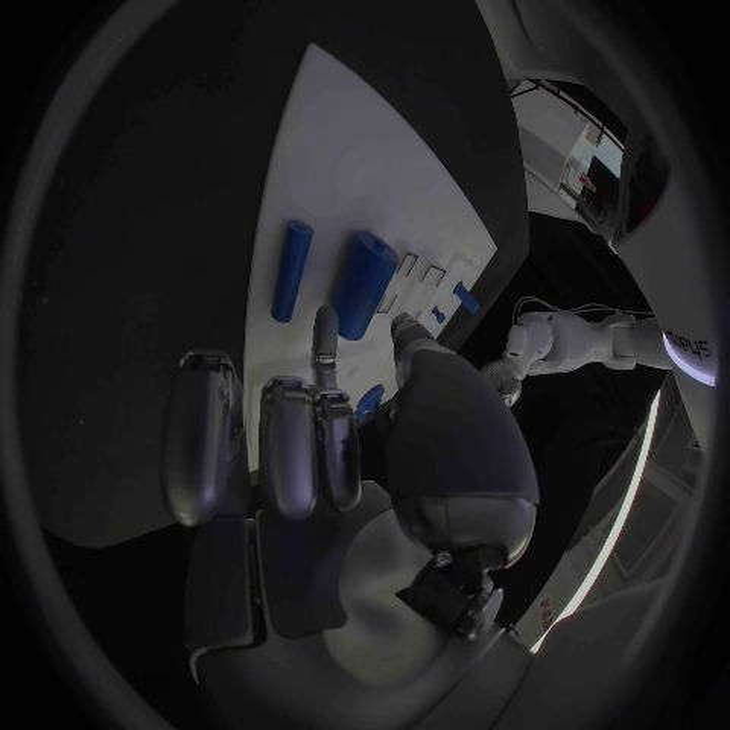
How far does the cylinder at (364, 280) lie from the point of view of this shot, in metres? Looks like 0.128 metres.
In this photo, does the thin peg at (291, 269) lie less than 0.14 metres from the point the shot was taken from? Yes
